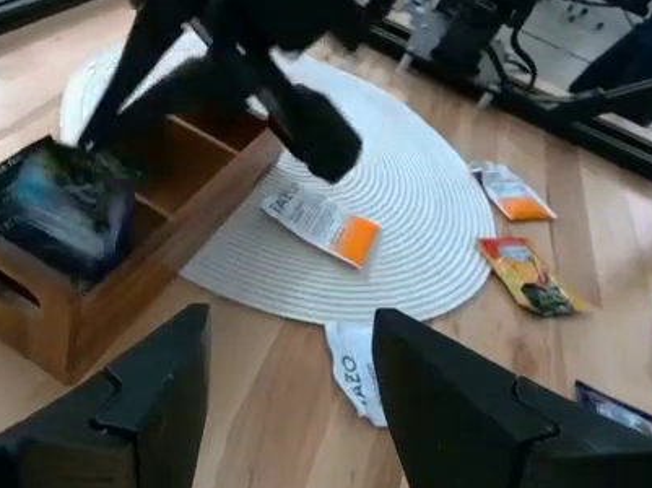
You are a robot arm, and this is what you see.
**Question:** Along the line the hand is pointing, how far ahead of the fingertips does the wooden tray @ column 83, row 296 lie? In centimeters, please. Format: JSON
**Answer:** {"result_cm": 10.3}

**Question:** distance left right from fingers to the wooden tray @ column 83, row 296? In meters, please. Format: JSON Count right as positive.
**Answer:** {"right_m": -0.082}

